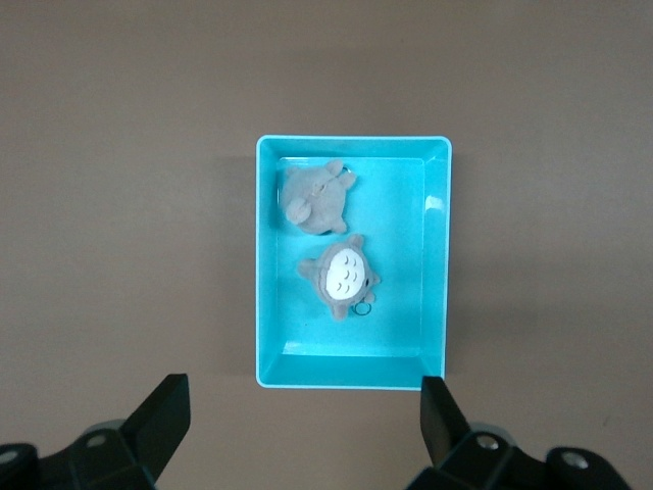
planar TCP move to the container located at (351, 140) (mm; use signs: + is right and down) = [37, -169]
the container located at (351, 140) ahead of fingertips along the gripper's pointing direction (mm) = 349
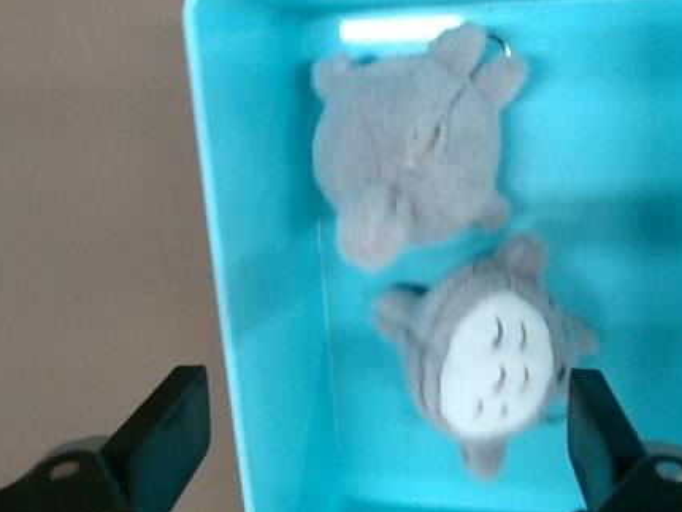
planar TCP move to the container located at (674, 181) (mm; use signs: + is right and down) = [137, -44]
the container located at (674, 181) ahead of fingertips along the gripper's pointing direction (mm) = 155
